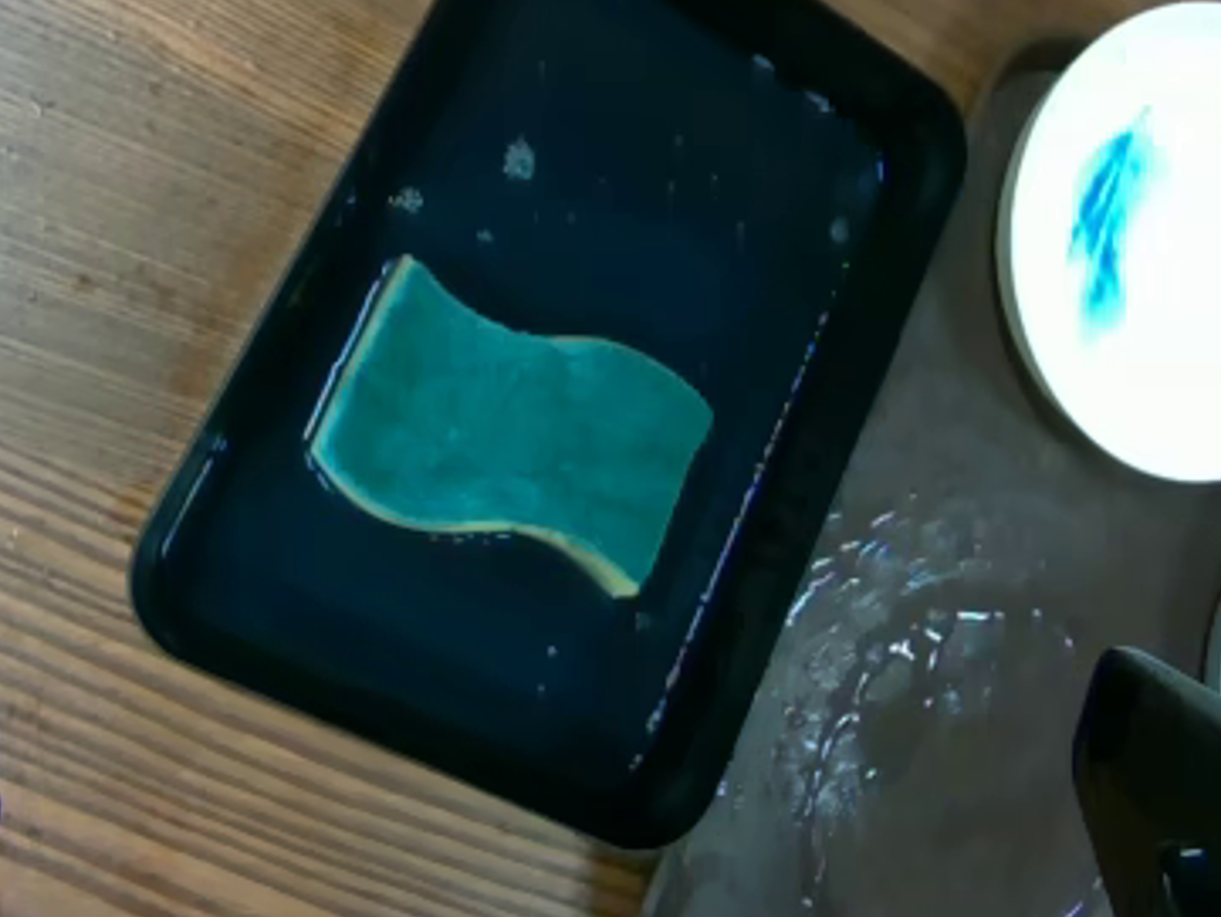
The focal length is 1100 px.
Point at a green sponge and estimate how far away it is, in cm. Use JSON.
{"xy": [515, 421], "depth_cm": 32.6}
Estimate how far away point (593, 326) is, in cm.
36.7
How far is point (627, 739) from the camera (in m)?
0.362
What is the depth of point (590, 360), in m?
0.333
